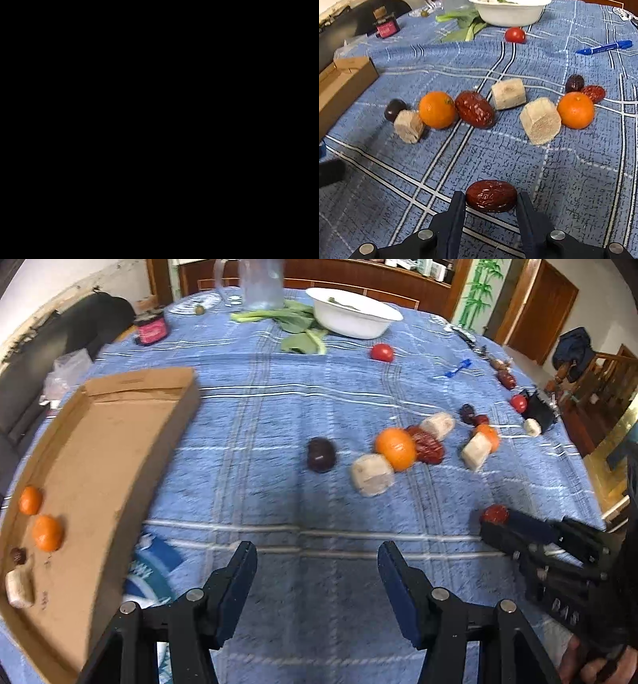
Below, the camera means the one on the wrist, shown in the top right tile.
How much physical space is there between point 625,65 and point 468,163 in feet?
0.799

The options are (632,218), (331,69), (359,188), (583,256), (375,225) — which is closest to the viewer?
(583,256)

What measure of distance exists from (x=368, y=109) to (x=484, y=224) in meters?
0.221

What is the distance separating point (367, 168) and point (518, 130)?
15.5 centimetres

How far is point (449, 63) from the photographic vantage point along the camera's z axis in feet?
0.893

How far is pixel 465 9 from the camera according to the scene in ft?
1.335

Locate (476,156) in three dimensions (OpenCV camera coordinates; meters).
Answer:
(-0.002, 0.022, 0.163)

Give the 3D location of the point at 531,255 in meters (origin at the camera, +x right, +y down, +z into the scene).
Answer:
(0.022, 0.052, 0.068)

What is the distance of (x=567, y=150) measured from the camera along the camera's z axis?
0.483ft

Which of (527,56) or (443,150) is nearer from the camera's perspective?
(443,150)

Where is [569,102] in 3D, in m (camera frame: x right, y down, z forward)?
(0.075, -0.024, 0.152)

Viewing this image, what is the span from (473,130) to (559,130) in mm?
76

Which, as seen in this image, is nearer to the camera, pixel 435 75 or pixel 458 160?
pixel 458 160

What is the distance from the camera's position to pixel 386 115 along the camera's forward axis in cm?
20.6

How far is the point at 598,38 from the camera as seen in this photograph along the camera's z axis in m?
0.259

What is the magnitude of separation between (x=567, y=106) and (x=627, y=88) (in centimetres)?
9.1

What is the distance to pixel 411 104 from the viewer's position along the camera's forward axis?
227 mm

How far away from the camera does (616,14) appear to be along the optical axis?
324mm

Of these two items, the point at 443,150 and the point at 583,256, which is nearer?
the point at 583,256

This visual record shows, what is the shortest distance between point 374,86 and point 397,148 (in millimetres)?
164

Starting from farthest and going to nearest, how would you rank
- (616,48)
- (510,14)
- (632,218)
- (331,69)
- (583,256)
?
(331,69) > (510,14) > (616,48) > (632,218) > (583,256)

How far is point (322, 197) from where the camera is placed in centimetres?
16.5

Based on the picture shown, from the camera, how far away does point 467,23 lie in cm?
35.5
